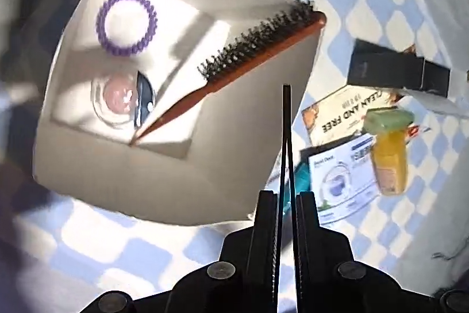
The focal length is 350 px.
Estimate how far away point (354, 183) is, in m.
0.45
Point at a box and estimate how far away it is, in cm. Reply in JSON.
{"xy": [205, 165], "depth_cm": 30.0}
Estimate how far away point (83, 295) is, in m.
0.30
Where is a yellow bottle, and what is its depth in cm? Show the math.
Position in the image: (387, 123)
Edges: (381, 192), (390, 107)
Size in the image = sqrt((390 - 381)^2 + (192 - 107)^2) = 85 px
Actual size: about 12.1 cm
Depth = focal length * actual size / size in the image = 350 * 12.1 / 85 = 49.8 cm
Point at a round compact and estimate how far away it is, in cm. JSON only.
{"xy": [122, 98], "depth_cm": 29.1}
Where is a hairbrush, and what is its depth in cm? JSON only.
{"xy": [275, 35], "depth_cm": 22.5}
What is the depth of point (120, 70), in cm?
28.7
